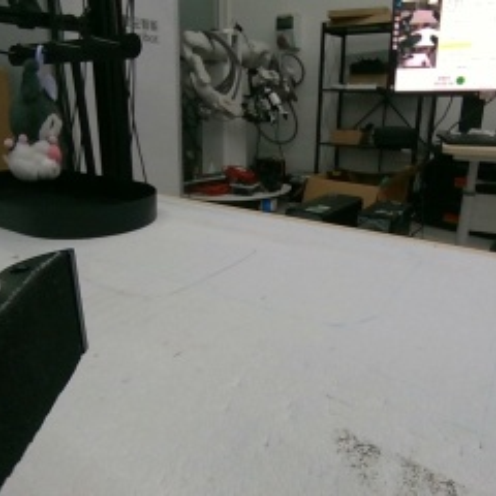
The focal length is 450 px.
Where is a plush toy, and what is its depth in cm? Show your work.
Location: (34, 158)
Edges: (33, 60), (33, 180)
Size in pixels = 180 − 60 = 120 px
Actual size ≈ 14.0 cm
Depth = focal length × actual size / size in pixels = 450 × 14.0 / 120 = 52.5 cm
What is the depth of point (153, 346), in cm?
25.3
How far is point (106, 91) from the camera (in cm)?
140.5
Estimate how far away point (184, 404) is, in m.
0.206
